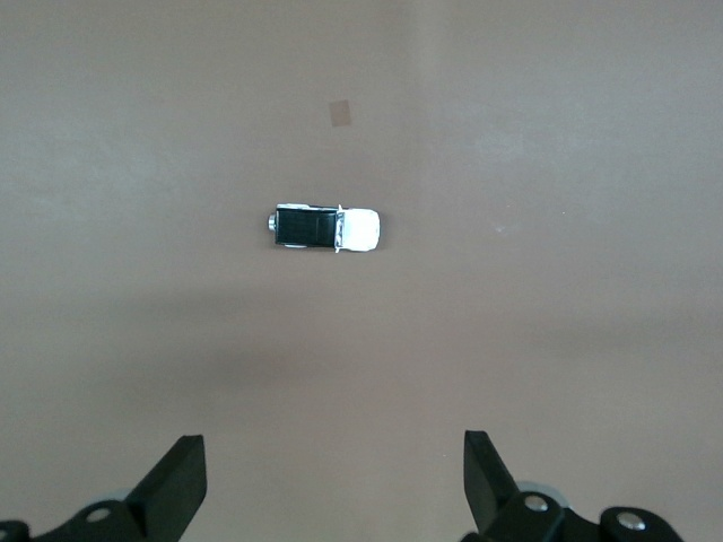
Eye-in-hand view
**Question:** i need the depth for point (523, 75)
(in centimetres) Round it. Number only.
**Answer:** 53

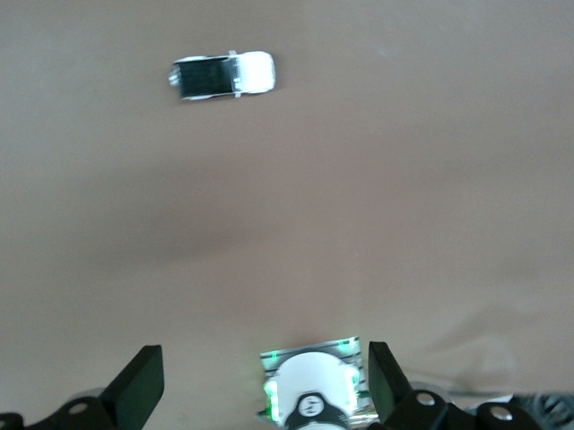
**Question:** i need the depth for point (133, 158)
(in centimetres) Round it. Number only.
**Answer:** 52

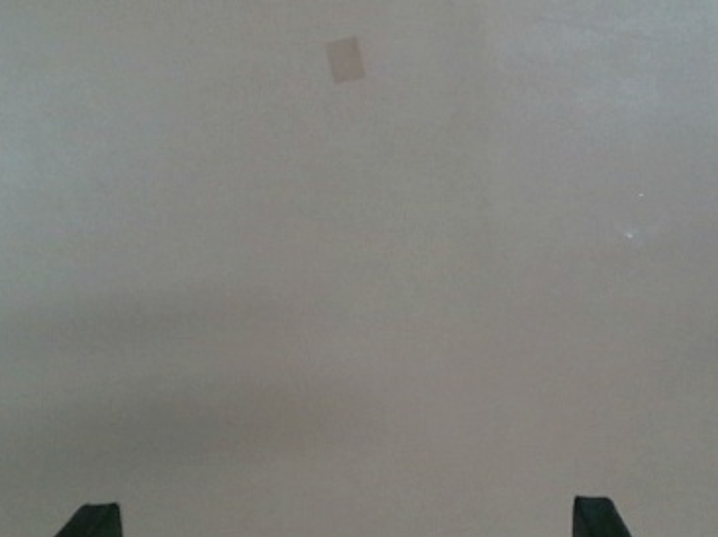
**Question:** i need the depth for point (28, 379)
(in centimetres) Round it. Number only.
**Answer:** 59

